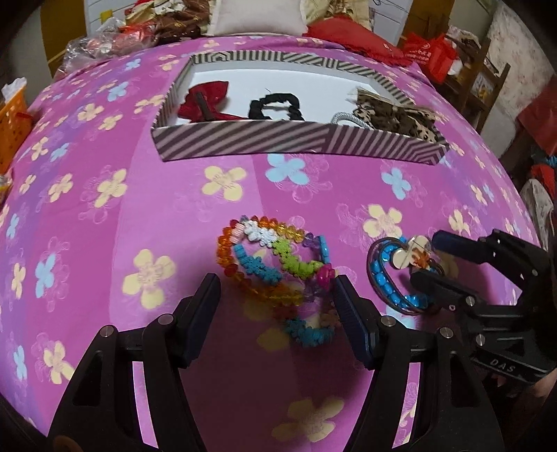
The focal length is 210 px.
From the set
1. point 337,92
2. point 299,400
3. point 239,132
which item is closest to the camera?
point 299,400

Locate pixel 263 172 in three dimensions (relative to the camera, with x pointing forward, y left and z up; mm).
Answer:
(172, 10, 45)

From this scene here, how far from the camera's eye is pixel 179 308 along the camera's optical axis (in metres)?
0.084

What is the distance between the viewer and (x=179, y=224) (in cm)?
14.1

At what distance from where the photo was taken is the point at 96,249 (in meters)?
0.121

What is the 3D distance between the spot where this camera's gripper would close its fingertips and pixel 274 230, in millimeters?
34

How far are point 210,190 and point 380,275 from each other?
5.43 inches

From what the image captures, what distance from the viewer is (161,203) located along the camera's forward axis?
0.484 feet

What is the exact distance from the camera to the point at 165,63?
260mm

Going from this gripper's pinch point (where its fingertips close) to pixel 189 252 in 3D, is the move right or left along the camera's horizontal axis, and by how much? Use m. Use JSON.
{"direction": "left", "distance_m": 0.056}

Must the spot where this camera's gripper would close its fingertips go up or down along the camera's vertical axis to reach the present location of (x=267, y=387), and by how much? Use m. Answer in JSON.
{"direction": "down", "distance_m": 0.057}

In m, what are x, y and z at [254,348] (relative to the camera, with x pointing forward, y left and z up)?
(0.109, 0.012, -0.070)

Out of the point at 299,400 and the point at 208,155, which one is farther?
the point at 208,155

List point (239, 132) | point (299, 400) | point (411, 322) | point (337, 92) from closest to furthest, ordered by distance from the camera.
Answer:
point (299, 400) → point (411, 322) → point (239, 132) → point (337, 92)

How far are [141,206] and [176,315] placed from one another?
0.106 metres

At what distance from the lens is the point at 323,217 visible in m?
0.158

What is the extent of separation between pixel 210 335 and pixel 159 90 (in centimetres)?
32.6

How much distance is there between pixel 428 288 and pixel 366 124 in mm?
199

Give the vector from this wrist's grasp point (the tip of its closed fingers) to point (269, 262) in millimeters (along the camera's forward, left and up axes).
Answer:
(6, 3, 12)

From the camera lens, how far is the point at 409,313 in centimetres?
12.5

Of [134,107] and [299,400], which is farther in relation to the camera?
[134,107]

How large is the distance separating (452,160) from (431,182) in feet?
0.400

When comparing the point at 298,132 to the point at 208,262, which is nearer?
the point at 208,262

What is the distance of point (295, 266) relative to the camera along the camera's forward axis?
0.426 feet

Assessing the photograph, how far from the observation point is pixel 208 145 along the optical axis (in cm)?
16.3

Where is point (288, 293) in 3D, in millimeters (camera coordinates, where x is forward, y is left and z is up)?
(122, -8, -39)
